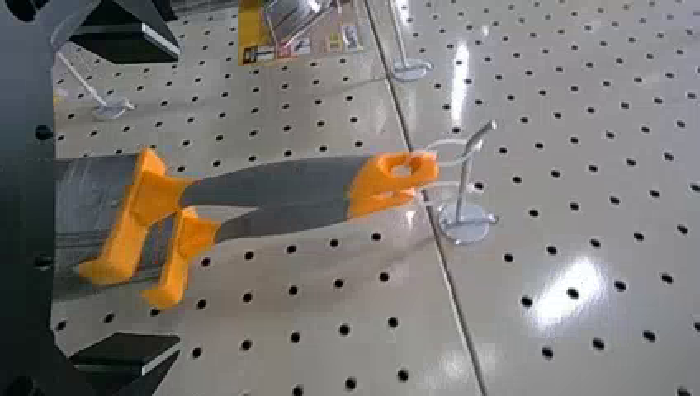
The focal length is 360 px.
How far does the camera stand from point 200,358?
8.12 inches

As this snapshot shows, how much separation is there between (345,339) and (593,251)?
167mm

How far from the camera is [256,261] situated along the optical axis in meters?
0.239

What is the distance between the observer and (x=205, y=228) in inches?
8.20

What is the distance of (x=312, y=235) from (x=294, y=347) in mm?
74

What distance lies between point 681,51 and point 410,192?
13.07 inches

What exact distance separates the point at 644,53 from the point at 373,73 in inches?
10.10

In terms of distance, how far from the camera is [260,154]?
0.295 metres

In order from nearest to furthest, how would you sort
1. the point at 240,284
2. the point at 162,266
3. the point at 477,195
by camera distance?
1. the point at 162,266
2. the point at 240,284
3. the point at 477,195

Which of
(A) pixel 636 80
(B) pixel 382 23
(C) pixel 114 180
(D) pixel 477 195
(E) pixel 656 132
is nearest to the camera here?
(C) pixel 114 180

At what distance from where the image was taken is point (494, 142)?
0.285 metres

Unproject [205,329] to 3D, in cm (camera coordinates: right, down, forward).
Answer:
(-9.1, 8.0, 21.5)

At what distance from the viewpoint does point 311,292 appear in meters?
0.225

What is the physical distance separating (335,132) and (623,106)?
24.6 cm

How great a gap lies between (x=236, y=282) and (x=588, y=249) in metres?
0.228

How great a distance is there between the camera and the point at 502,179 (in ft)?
0.869

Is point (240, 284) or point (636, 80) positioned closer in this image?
point (240, 284)

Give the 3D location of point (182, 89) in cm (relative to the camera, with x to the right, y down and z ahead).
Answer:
(-16.9, -10.4, 34.7)

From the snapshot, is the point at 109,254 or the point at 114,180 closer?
the point at 109,254

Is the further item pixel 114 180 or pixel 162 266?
pixel 162 266

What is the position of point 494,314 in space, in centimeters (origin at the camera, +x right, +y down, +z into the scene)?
(8.2, 7.0, 21.2)

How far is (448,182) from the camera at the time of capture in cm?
26.7

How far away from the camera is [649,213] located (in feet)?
0.790
